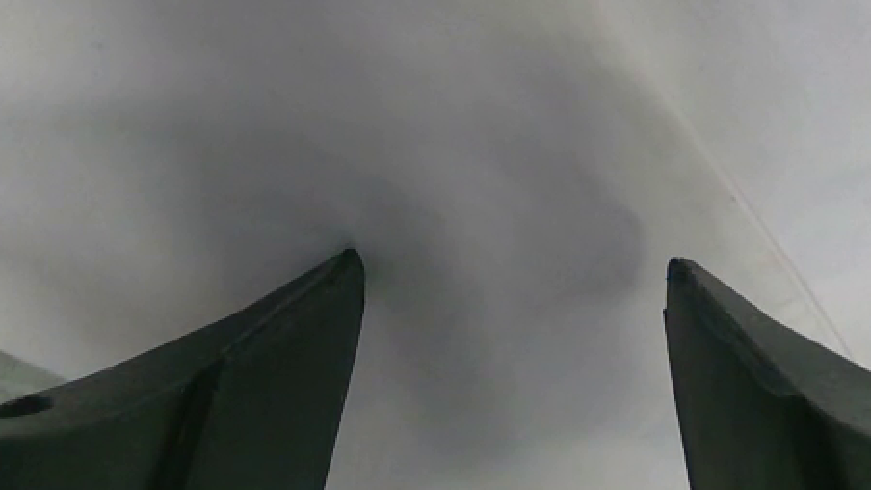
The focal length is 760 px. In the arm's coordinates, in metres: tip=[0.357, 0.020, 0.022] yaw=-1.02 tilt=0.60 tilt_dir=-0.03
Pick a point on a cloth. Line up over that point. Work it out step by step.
Cloth: at (527, 8)
Where the gripper would land: (489, 243)
Gap right in the image ≈ 0.008 m
Gap up in the image ≈ 0.049 m
Image right, in the arm's axes = (cos(yaw), sin(yaw)) = (cos(-1.02), sin(-1.02)) = (0.523, -0.852)
Image up, in the arm's axes = (-sin(yaw), cos(yaw)) = (0.852, 0.523)
Move = gap right · image right + gap up · image up = 0.008 · (0.523, -0.852) + 0.049 · (0.852, 0.523) = (0.046, 0.019) m
Goal = tip + move = (0.357, 0.020) + (0.046, 0.019) = (0.403, 0.039) m
Length of the move = √(0.046² + 0.019²) = 0.050 m
Lined up before moving (within 0.02 m)? 0.050 ≥ 0.02, so no
